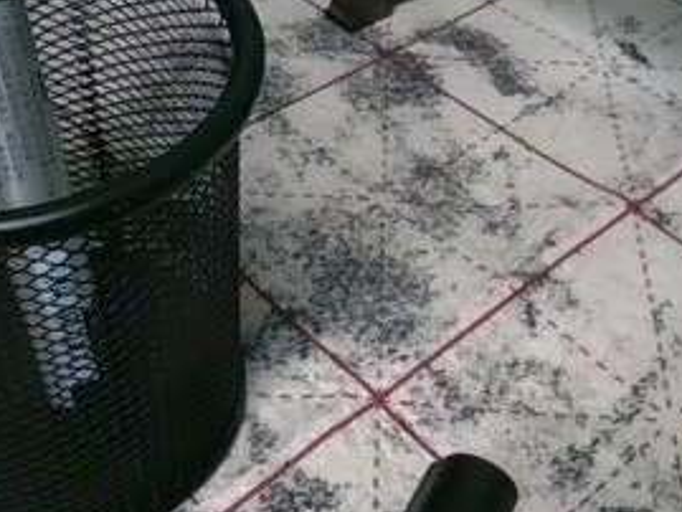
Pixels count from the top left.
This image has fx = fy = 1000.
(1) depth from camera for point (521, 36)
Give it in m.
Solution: 0.347 m.
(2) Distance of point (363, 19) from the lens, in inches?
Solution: 13.5 in.
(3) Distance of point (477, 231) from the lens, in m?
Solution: 0.281 m.
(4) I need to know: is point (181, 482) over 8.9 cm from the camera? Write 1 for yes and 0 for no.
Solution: 1
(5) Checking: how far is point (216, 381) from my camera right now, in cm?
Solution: 21.0 cm.
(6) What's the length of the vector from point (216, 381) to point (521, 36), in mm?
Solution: 191 mm.
